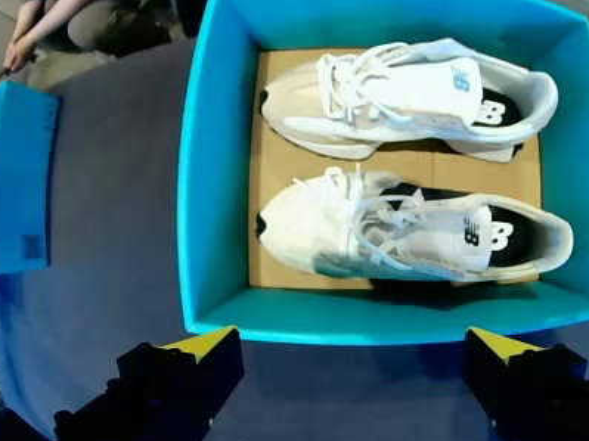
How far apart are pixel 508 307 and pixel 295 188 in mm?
223

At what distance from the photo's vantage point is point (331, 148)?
1.005ft

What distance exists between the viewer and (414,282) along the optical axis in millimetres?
324

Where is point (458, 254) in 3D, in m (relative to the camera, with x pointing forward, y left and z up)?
(0.212, -0.123, -0.026)

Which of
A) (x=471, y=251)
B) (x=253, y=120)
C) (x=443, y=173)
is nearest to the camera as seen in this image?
(x=471, y=251)

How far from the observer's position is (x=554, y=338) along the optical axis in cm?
28.7

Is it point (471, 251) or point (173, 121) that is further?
point (173, 121)

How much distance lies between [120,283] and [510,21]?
1.906ft

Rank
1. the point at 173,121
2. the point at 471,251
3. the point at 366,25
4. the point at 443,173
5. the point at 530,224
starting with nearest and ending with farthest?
the point at 471,251 < the point at 530,224 < the point at 366,25 < the point at 443,173 < the point at 173,121

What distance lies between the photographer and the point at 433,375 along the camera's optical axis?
32.0 centimetres

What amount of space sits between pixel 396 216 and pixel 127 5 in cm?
118.4

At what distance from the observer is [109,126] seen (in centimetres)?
40.1

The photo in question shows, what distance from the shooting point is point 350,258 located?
0.251 metres

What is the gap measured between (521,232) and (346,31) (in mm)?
287

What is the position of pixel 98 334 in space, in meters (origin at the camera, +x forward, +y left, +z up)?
(0.411, 0.330, -0.179)

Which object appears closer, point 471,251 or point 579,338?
point 471,251

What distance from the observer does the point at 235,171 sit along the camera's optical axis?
31.2 cm

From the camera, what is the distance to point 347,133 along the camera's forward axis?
0.272 metres

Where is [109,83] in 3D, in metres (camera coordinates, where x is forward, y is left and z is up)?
(0.405, 0.310, 0.214)

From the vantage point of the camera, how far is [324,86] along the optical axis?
0.824 feet

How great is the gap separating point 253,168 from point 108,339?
358mm

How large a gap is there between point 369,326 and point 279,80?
0.769 feet
